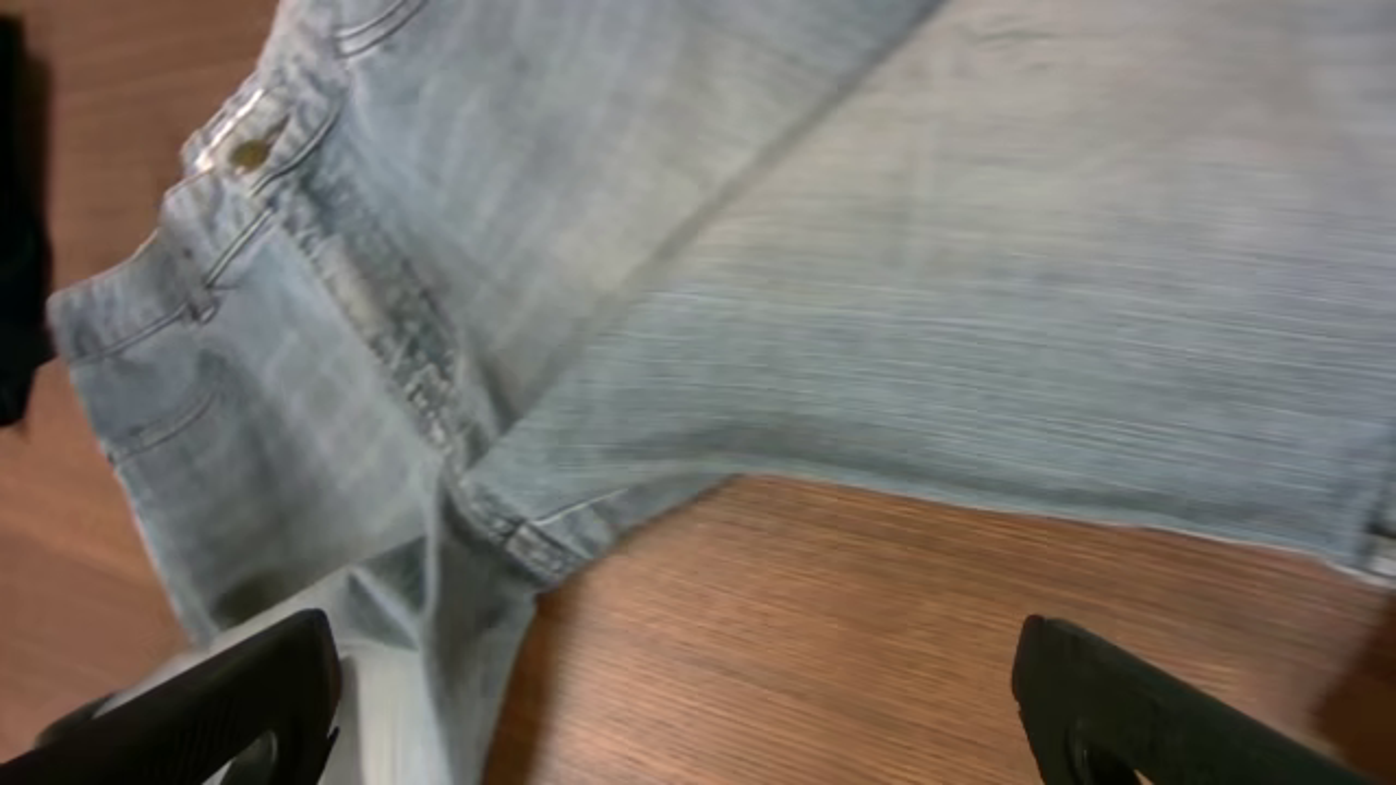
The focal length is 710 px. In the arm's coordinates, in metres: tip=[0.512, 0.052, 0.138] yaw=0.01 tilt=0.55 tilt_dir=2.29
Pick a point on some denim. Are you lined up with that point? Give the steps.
Denim: pixel (590, 254)
Where the gripper would land: (860, 488)
Offset right in the image ~ -0.102 m
Offset up in the image ~ 0.082 m
Image right, in the arm's axes = (cos(yaw), sin(yaw)) = (cos(0.01), sin(0.01)) = (1.000, 0.010)
Image up, in the arm's axes = (-sin(yaw), cos(yaw)) = (-0.010, 1.000)
Move = offset right * image right + offset up * image up = -0.102 * (1.000, 0.010) + 0.082 * (-0.010, 1.000) = (-0.103, 0.081) m
Target = tip + move = (0.512, 0.052) + (-0.103, 0.081) = (0.409, 0.133) m
Distance to move = sqrt((-0.103)**2 + 0.081**2) = 0.131 m
Lined up (within 0.02 m)? 0.131 >= 0.02, so no
